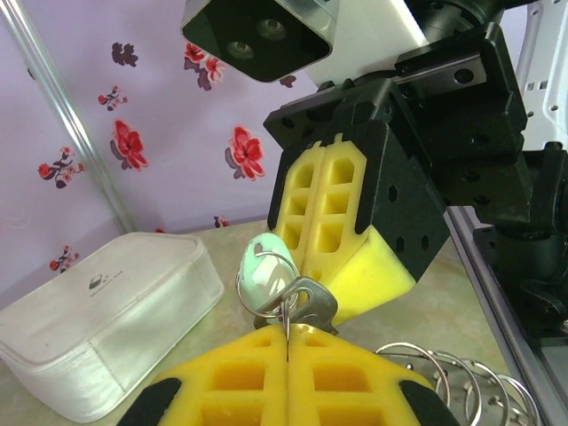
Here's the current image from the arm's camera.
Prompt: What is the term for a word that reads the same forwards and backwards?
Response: Such a word is called a palindrome.

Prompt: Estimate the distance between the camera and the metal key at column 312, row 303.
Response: 0.106 metres

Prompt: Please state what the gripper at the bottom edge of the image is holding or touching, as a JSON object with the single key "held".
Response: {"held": "silver metal piece on a ring"}

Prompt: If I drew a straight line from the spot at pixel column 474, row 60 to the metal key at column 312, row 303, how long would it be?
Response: 0.093 metres

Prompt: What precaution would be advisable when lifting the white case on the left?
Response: Grip it gently to avoid denting.

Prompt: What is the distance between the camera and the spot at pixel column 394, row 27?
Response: 0.122 metres

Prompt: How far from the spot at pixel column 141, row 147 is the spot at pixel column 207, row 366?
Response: 0.796 metres

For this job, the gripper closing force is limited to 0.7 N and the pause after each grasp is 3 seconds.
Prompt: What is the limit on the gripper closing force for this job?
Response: The gripper closing force is limited to 0.7 N.

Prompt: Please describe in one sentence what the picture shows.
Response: Two robotic grippers with yellow fingers meet around a small silver item on a ring with a pale green tag, above a table with a white case and several metal rings, in front of a floral wall.

